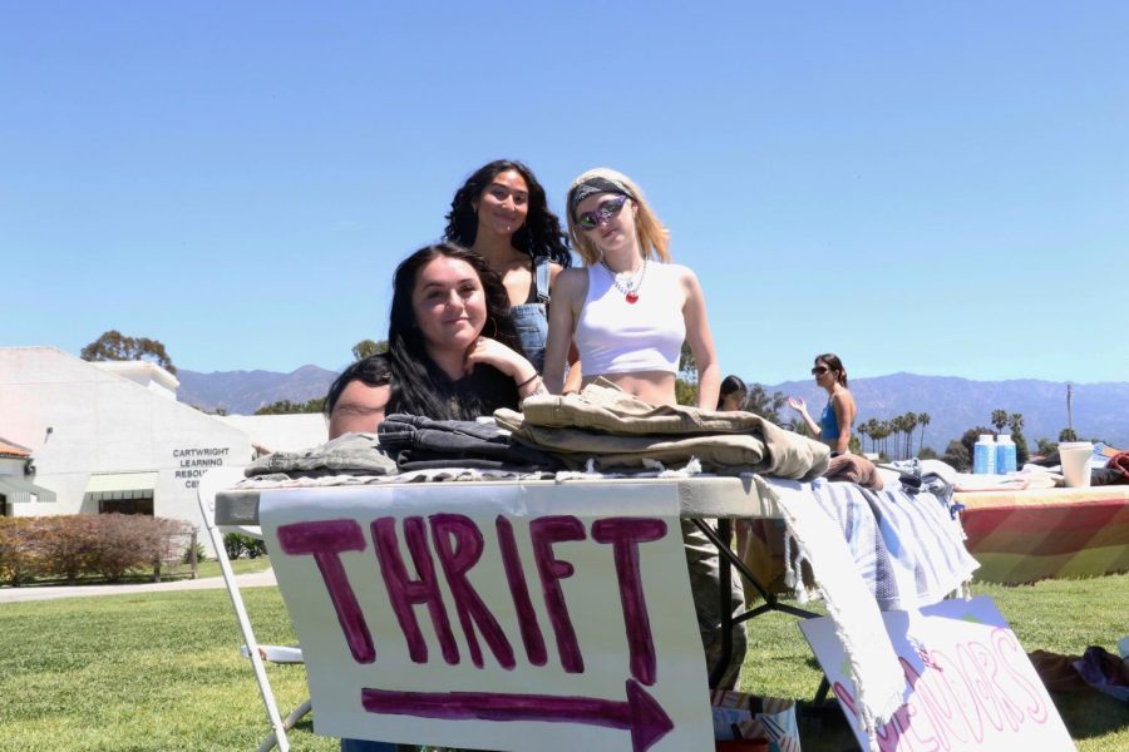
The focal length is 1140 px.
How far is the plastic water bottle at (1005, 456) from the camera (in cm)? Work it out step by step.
Edges: (1006, 434), (1006, 474)
Real span ≈ 17.7 cm
Span in the image = 474 - 434 = 40 px
Distance = focal length × real span / span in the image = 1140 × 17.7 / 40 = 504.4 cm
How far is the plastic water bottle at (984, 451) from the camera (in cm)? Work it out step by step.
Edges: (984, 433), (984, 474)
Real span ≈ 18.4 cm
Span in the image = 474 - 433 = 41 px
Distance = focal length × real span / span in the image = 1140 × 18.4 / 41 = 511.6 cm
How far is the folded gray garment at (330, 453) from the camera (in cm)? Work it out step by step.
Edges: (247, 466), (396, 463)
Real span ≈ 33.0 cm
Span in the image = √((396 - 247)² + (466 - 463)²) = 149 px
Distance = focal length × real span / span in the image = 1140 × 33.0 / 149 = 252.5 cm
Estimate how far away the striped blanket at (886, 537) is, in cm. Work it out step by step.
Edges: (846, 482), (919, 607)
Real span ≈ 33.3 cm
Span in the image = √((919 - 846)² + (607 - 482)²) = 145 px
Distance = focal length × real span / span in the image = 1140 × 33.3 / 145 = 261.8 cm
